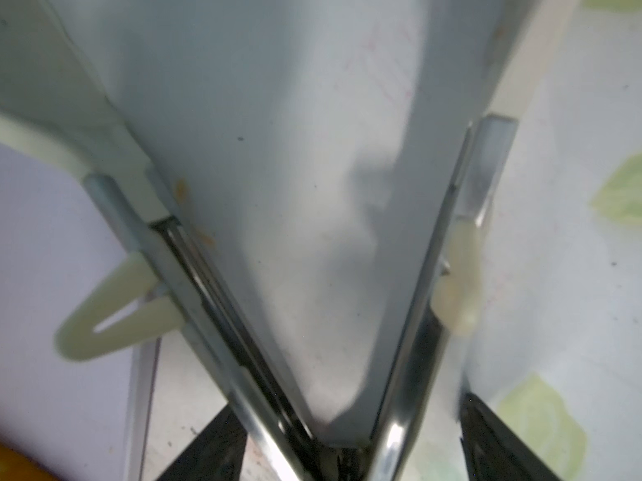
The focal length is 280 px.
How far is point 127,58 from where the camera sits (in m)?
0.087

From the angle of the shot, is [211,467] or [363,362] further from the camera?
[363,362]

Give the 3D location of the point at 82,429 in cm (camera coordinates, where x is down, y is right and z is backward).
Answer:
(7.4, -9.9, -12.4)

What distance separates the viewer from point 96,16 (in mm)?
86

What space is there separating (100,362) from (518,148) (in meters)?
0.157

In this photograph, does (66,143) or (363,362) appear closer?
(66,143)

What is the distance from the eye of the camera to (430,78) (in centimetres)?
7.1

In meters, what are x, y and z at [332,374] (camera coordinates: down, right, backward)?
(0.044, 0.004, -0.097)

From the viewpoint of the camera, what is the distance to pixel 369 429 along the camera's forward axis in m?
0.099

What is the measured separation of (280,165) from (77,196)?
0.067 meters

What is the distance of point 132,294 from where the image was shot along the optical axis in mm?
71

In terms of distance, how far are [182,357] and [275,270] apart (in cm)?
5.1

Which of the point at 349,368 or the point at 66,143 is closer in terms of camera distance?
the point at 66,143

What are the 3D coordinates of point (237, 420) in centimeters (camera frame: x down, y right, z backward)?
(5.2, -2.5, -8.6)

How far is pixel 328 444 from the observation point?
103mm

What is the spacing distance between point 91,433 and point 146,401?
3.4 cm

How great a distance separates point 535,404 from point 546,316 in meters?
0.030

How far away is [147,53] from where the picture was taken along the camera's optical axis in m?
0.085

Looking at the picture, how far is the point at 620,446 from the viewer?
80 mm

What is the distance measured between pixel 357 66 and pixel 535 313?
0.084m

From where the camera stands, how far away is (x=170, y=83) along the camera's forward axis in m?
0.086
